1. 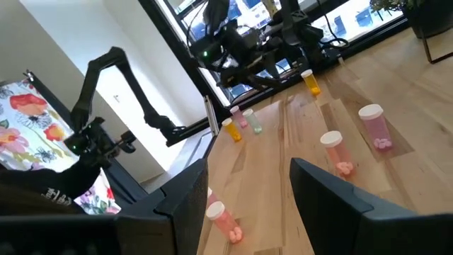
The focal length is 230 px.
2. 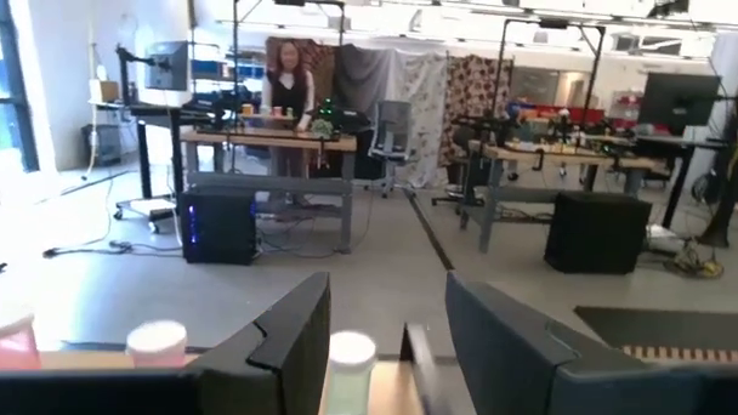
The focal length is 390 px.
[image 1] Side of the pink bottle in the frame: right.
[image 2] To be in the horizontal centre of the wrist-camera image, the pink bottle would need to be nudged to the right.
